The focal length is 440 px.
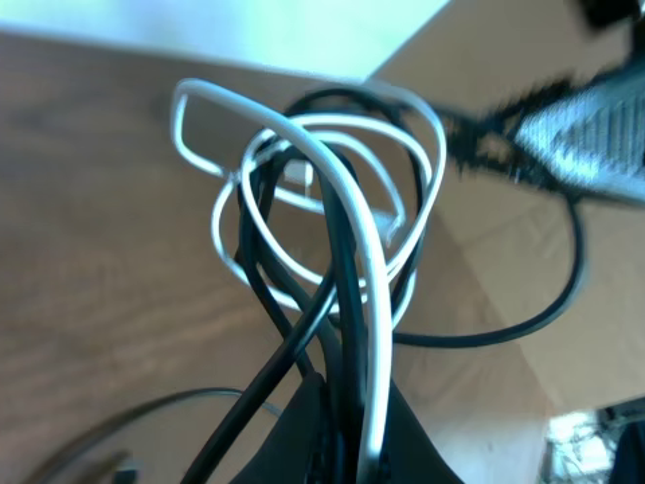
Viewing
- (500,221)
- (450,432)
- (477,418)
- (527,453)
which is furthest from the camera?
(500,221)

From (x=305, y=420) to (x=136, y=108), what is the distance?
1.619 ft

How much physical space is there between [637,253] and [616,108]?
73.3 centimetres

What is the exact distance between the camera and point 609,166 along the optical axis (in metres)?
0.159

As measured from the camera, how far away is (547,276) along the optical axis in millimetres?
826

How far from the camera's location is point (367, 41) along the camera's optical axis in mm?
818

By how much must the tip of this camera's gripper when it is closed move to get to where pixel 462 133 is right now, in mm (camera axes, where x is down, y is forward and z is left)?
(-90, 128, -68)

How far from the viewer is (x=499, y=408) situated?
0.720 meters

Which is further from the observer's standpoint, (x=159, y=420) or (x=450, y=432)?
(x=450, y=432)

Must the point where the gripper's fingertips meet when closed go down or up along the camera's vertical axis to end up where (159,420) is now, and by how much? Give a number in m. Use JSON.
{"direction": "down", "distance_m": 0.106}

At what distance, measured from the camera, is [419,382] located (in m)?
0.601

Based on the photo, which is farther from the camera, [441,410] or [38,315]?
[441,410]

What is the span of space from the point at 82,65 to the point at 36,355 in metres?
0.306

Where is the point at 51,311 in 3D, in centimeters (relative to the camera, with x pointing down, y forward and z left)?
(5.2, 33.6, 20.1)

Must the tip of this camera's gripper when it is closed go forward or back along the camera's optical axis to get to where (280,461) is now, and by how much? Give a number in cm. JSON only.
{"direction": "back", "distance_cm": 3.5}

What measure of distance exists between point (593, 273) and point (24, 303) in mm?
852

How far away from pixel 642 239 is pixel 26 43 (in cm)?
91.2

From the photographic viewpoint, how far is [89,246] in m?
0.380

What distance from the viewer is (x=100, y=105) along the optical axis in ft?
1.501

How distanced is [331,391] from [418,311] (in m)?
0.628

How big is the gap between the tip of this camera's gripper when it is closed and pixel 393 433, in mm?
30

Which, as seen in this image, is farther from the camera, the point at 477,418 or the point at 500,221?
the point at 500,221

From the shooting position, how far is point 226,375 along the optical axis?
16.06 inches

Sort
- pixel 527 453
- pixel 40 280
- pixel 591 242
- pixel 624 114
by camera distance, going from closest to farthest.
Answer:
pixel 624 114
pixel 40 280
pixel 527 453
pixel 591 242

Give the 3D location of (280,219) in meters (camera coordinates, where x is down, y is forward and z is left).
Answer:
(-0.028, 0.563, 0.053)

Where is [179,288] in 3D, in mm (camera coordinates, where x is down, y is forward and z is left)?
(44, 419, 133)

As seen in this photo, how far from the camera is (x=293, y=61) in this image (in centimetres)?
74.5
